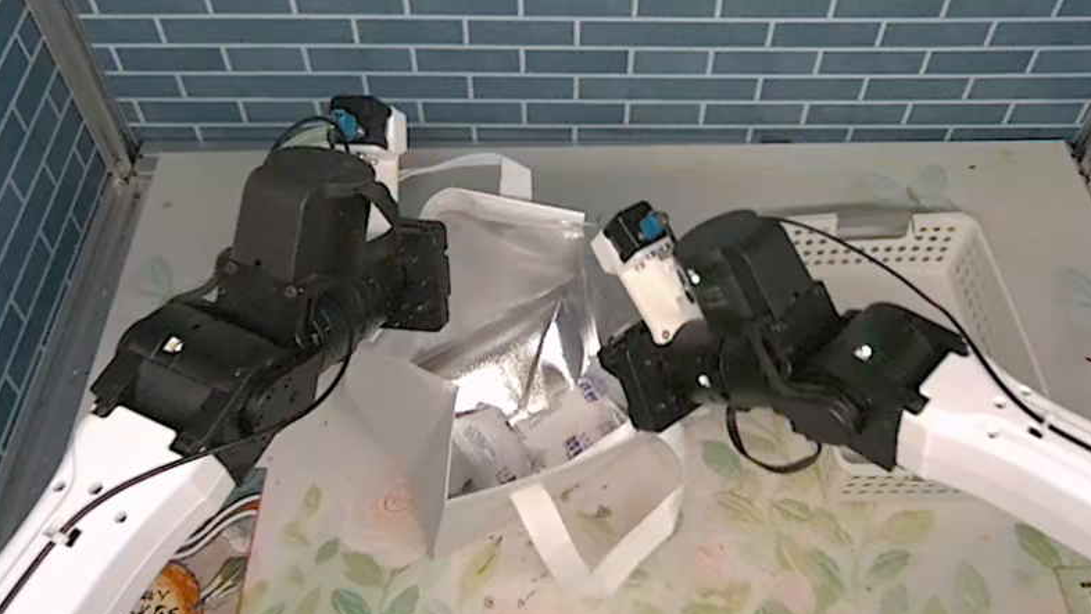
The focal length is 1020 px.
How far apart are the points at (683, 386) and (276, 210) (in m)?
0.31
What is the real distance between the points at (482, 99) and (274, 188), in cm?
73.4
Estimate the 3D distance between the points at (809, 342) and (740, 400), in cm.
7.4
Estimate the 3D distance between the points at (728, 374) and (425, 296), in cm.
19.7
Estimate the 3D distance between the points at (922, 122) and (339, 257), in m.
0.92
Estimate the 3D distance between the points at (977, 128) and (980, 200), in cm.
10.9
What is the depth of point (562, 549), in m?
0.73
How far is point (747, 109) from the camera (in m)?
1.24
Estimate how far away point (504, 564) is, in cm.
91.0
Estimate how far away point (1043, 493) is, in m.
0.50
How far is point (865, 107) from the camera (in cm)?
123.9
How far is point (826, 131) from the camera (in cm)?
126.6
